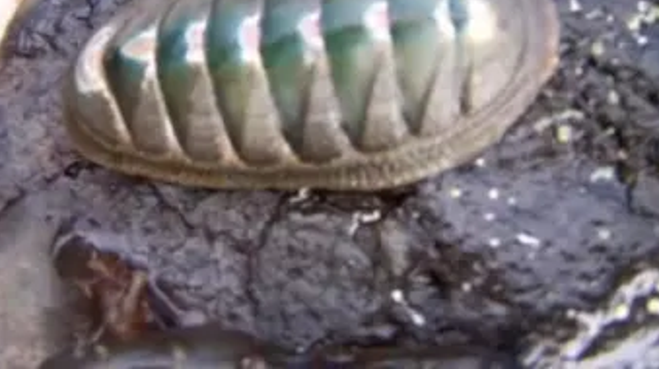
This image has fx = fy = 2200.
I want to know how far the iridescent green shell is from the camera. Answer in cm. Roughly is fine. About 22 cm.
